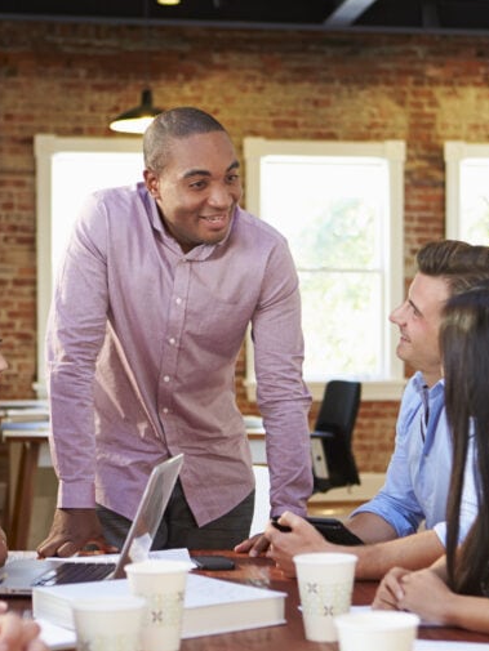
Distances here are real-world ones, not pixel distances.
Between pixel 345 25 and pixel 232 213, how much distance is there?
6908 millimetres

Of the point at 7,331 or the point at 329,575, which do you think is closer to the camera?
the point at 329,575

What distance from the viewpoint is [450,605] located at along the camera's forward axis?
1.74m

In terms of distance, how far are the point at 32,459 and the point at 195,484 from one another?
3.41m

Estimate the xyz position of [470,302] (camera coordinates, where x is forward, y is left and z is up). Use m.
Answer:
(1.83, -0.32, 0.03)

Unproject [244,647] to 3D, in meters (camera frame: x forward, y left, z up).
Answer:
(1.66, 0.00, -0.42)

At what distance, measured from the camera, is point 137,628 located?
52.7 inches

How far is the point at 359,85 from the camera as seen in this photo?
9769 mm

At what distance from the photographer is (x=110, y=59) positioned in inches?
373

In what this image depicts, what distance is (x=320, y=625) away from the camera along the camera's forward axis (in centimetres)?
167

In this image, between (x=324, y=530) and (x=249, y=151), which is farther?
(x=249, y=151)

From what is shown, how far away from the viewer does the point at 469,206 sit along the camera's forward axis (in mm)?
9860

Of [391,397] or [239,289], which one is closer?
[239,289]

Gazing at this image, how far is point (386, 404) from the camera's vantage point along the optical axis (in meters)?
9.63

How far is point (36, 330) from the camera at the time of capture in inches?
366

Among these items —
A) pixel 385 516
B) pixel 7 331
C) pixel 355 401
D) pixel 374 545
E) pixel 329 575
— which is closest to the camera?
pixel 329 575

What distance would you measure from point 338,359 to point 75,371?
22.7 ft

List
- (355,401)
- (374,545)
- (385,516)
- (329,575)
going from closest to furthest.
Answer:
(329,575) → (374,545) → (385,516) → (355,401)

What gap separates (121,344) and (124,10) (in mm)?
6622

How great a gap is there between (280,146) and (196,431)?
668 centimetres

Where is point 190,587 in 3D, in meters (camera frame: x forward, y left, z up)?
(1.85, 0.08, -0.38)

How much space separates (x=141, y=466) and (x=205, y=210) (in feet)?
2.12

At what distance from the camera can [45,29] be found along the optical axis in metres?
9.44
